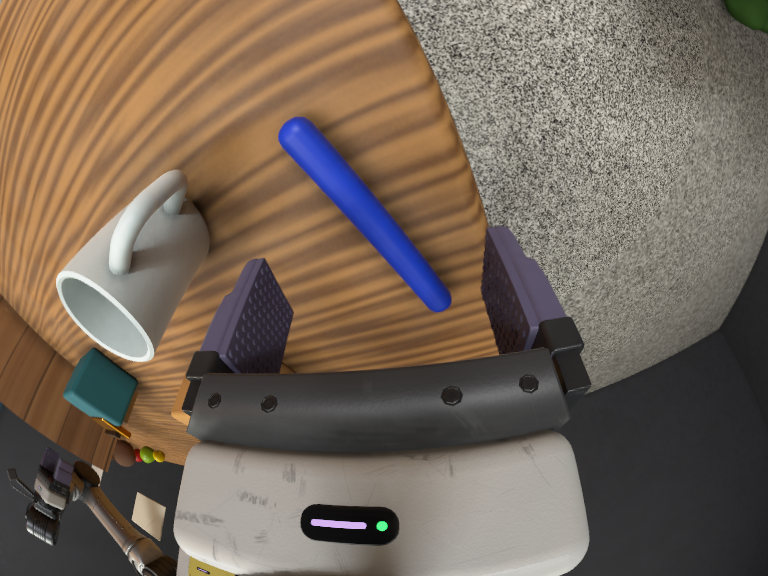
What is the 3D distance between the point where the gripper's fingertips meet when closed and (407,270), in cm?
4.0

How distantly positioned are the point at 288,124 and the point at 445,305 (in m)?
0.140

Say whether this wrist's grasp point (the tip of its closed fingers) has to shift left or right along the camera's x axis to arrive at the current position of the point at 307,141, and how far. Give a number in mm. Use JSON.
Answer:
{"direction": "left", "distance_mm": 31}

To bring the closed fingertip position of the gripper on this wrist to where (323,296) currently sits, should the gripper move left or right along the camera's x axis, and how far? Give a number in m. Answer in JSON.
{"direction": "left", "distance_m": 0.040}

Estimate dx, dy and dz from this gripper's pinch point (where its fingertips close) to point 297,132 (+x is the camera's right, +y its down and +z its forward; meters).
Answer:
(-0.035, -0.062, -0.018)

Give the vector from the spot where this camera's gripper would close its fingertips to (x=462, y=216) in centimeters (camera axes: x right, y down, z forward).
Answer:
(4.8, -3.5, 3.1)

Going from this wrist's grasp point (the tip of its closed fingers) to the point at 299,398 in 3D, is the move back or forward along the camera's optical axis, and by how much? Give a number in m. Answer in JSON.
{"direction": "back", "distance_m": 0.066}

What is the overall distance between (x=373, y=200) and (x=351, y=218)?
0.047 ft

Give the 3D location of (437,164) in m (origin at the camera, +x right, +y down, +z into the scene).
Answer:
(0.027, -0.063, 0.141)

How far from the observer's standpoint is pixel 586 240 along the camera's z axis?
1.146 m

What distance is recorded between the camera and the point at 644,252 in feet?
3.832

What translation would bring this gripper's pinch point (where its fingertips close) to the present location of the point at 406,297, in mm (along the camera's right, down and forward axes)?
(19, 13, 77)

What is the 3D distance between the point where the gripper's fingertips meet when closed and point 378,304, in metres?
0.084

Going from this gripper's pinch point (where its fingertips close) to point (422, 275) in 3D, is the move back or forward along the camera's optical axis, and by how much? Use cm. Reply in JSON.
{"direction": "forward", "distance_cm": 4.0}

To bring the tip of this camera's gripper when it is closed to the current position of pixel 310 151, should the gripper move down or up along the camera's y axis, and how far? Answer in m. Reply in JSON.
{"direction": "up", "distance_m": 0.055}

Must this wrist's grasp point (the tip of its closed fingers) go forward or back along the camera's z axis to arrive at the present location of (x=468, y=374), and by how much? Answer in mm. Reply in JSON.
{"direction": "back", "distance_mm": 68}

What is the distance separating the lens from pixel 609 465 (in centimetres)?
181.0

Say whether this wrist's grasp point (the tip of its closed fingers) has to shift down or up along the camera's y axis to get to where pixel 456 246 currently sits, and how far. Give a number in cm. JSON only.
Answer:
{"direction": "up", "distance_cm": 1.9}

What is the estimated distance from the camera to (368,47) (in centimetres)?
10.0
